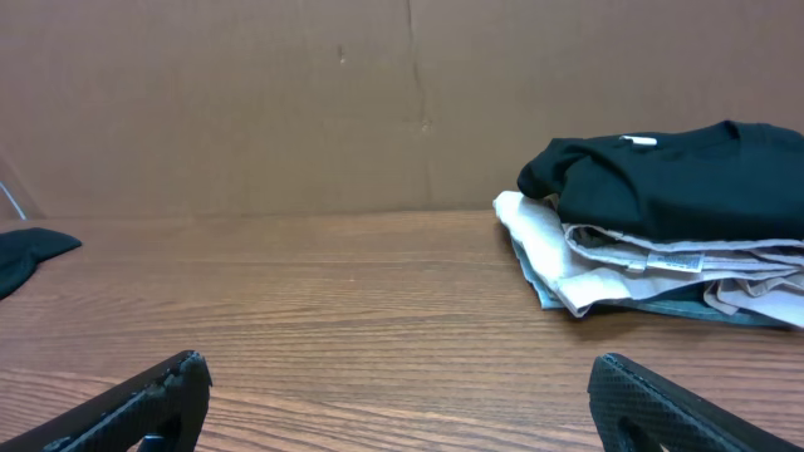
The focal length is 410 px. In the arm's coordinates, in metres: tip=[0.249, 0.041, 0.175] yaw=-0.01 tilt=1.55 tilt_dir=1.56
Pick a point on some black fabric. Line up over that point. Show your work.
Black fabric: pixel (707, 186)
Going straight down, the gripper lands: below the image
Gap right in the image ≈ 0.233 m
Gap up in the image ≈ 0.223 m
Image right, in the arm's axes = (cos(yaw), sin(yaw)) = (cos(-0.01), sin(-0.01)) = (1.000, -0.010)
Image up, in the arm's axes = (-sin(yaw), cos(yaw)) = (0.010, 1.000)
Move = gap right × image right + gap up × image up = 0.233 × (1.000, -0.010) + 0.223 × (0.010, 1.000) = (0.235, 0.221) m
New position = tip + move = (0.249, 0.041) + (0.235, 0.221) = (0.484, 0.262) m
Length of the move = √(0.235² + 0.221²) = 0.323 m
Lined up already (within 0.02 m)? 0.323 ≥ 0.02, so no
